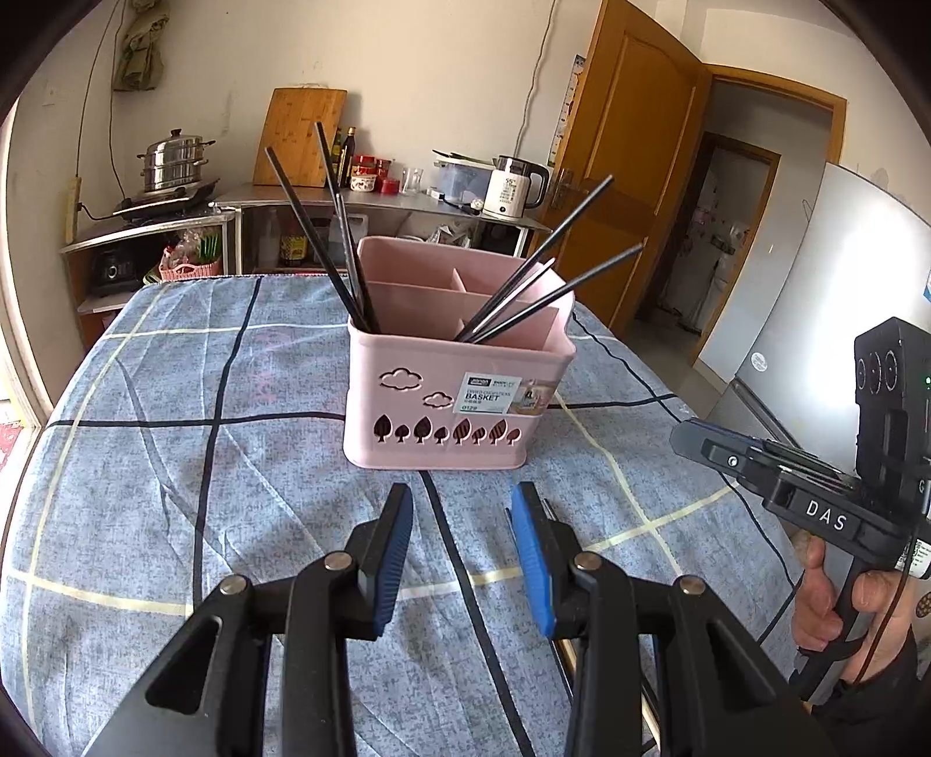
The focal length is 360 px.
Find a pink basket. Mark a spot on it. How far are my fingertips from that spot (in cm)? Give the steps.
Where the fingertips would meet: at (459, 494), depth ≈ 13.1 cm
Pink basket: at (428, 400), depth ≈ 22.8 cm
Forward = object depth − fingertip depth = 22.8 − 13.1 = 9.7 cm
Right of the fingertips ≈ -2.0 cm
Down from the fingertips ≈ -3.5 cm
Straight-line distance = √(forward² + right² + down²) = √(9.7² + (-2.0)² + (-3.5)²) = 10.5 cm
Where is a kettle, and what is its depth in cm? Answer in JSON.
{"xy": [509, 187], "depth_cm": 108.1}
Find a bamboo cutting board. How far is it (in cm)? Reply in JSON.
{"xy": [279, 130], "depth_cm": 96.0}
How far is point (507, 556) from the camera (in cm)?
21.8
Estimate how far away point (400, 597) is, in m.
0.181
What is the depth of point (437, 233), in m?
1.364
